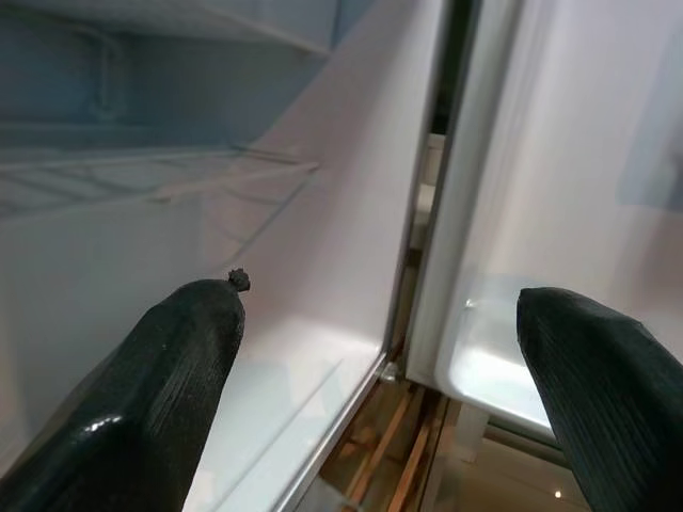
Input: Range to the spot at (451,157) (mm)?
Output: 366 mm
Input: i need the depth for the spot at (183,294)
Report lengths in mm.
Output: 82 mm
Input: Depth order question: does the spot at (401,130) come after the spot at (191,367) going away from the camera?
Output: Yes
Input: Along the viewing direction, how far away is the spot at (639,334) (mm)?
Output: 71 mm
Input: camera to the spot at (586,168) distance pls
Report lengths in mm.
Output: 349 mm
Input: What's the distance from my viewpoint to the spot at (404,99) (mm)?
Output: 386 mm
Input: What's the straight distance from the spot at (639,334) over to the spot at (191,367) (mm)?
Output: 73 mm
